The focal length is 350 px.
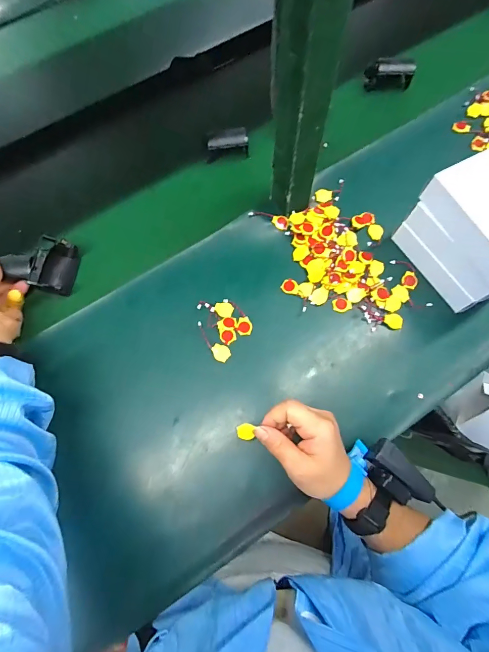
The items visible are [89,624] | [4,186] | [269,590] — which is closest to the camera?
[269,590]

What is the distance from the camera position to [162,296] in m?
0.465

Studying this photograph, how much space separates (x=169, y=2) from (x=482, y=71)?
25.07 inches

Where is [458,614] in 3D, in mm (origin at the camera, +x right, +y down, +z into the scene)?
(182, 245, 295)

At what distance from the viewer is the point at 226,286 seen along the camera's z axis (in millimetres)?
473

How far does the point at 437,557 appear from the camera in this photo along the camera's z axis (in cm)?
33.3

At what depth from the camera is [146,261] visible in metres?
0.540

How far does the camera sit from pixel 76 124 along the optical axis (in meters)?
0.603

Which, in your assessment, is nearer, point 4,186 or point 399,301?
point 399,301

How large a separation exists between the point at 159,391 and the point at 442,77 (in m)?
0.701

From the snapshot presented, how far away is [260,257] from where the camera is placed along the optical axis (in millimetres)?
485

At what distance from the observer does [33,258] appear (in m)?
0.464

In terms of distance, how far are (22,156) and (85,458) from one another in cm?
50.6

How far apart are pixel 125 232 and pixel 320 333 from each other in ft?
1.055

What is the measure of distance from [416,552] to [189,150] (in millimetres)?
718

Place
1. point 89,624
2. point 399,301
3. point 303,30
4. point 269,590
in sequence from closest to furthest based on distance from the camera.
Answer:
point 303,30, point 269,590, point 89,624, point 399,301

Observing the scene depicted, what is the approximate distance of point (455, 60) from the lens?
0.612m

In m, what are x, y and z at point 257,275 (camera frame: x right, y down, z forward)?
(0.018, -0.069, 0.480)

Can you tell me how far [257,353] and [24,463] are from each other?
266 mm

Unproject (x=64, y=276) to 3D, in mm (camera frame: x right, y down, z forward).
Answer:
(-255, -70, 492)

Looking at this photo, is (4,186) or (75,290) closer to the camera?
(75,290)

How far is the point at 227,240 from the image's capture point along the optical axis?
48.4 cm

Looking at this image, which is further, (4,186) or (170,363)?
(4,186)
